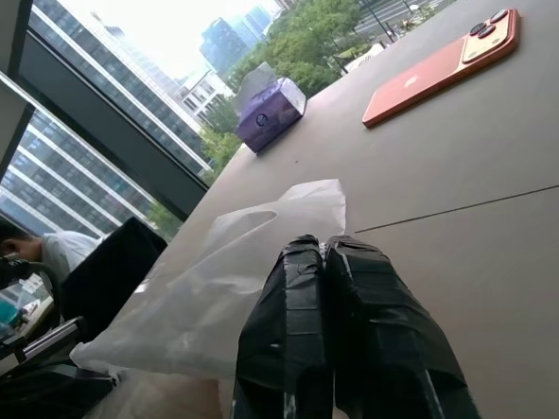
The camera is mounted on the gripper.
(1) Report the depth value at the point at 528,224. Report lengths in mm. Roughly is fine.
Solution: 185 mm
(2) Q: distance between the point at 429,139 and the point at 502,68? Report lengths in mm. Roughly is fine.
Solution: 83 mm
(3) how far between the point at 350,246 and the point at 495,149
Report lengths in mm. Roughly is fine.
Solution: 209 mm
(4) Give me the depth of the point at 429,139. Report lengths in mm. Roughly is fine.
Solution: 310 mm
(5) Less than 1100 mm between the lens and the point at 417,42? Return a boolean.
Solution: True
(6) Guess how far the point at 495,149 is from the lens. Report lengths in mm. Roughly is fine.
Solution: 241 mm
